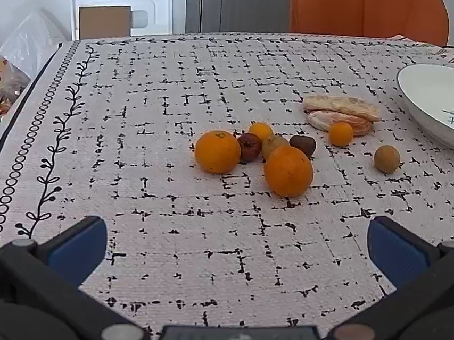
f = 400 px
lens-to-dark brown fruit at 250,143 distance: 354 millimetres
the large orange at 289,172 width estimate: 40 millimetres
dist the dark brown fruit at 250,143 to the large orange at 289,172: 58 millimetres
